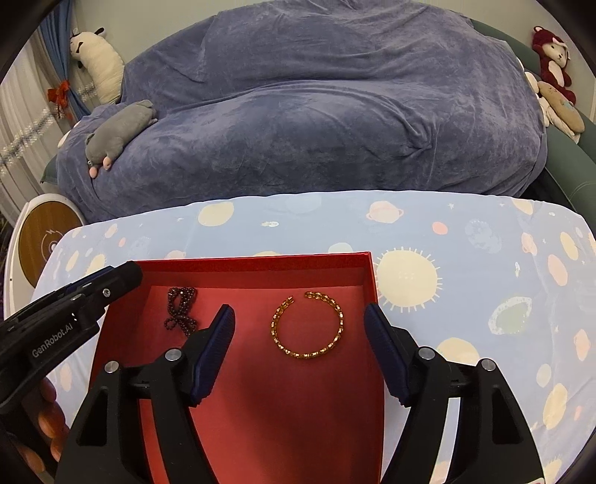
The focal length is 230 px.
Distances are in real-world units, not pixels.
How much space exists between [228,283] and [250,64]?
3.294 ft

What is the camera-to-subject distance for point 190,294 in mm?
207

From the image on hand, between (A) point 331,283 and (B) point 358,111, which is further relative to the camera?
(B) point 358,111

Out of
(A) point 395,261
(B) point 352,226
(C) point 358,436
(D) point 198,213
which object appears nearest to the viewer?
(C) point 358,436

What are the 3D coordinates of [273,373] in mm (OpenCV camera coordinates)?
(-20, 96, 161)

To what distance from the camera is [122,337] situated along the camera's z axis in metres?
0.173

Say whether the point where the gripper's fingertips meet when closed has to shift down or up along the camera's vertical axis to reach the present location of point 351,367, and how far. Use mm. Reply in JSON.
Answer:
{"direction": "down", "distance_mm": 51}

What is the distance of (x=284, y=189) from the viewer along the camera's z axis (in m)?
0.724

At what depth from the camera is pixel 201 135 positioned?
633mm

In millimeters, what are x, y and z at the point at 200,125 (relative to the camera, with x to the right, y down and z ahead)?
(-342, -436, 668)

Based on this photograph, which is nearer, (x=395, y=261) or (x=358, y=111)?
(x=395, y=261)

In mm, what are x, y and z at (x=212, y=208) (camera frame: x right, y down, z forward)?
(-116, -57, 294)

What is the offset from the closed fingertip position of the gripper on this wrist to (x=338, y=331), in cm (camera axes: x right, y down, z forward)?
(2.9, 2.6, 4.1)

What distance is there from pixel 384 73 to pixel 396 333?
998 millimetres

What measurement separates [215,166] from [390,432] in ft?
2.442

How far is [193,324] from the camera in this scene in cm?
19.1

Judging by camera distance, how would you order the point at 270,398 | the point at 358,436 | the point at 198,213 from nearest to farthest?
1. the point at 358,436
2. the point at 270,398
3. the point at 198,213

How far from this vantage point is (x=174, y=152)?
64.6cm

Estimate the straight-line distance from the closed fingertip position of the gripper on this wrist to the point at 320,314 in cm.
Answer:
6.0

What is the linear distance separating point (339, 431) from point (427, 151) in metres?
0.704

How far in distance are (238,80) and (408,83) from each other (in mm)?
711

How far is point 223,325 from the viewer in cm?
10.0

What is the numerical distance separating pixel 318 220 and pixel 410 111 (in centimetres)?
56.8

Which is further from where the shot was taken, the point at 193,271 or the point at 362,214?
the point at 362,214

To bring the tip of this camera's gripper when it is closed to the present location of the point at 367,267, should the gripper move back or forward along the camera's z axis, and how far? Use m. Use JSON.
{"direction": "forward", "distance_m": 0.032}

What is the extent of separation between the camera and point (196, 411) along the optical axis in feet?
0.477

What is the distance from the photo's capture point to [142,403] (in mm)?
148
